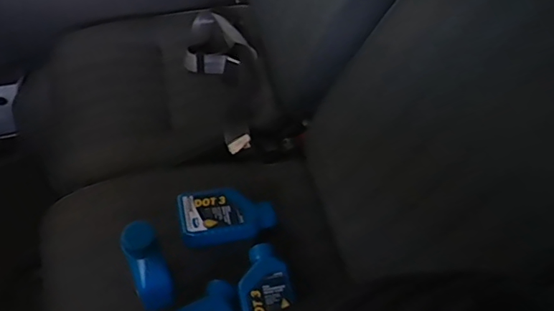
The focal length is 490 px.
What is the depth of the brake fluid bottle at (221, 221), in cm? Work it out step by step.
Edge pixels: (179, 223), (273, 209)
True size ≈ 14.7 cm
Apparent size = √((273 - 179)² + (223 - 209)²) = 95 px
Distance = focal length × true size / apparent size = 490 × 14.7 / 95 = 75.8 cm
